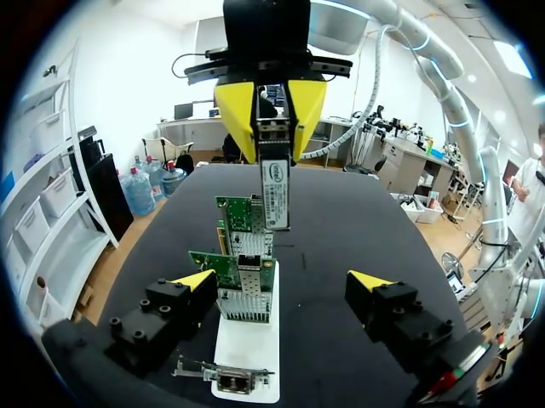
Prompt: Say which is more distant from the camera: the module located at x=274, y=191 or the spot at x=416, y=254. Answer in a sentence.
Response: For the module located at x=274, y=191 versus the spot at x=416, y=254, the deeper object is the spot at x=416, y=254.

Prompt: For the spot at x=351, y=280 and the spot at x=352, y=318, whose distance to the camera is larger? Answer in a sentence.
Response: Of the spot at x=351, y=280 and the spot at x=352, y=318, the camera is farther from the spot at x=352, y=318.

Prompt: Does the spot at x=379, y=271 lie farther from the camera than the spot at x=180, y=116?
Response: no

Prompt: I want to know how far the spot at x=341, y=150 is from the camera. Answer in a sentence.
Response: The estimated depth of the spot at x=341, y=150 from the camera is 274.5 cm.

